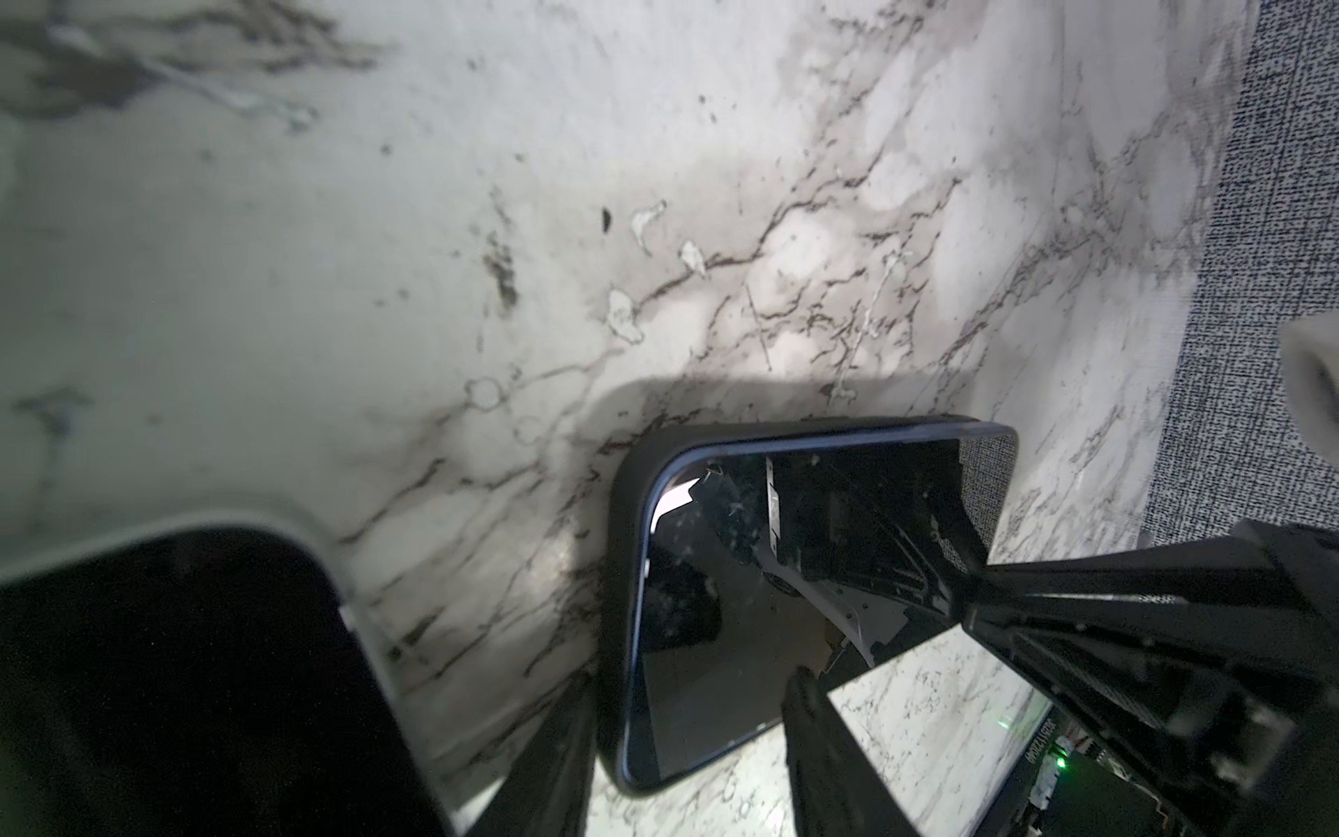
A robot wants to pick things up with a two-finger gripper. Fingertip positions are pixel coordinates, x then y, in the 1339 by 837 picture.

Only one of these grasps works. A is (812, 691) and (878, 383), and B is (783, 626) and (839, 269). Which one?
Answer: A

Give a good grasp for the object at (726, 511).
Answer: [[813, 693], [863, 381]]

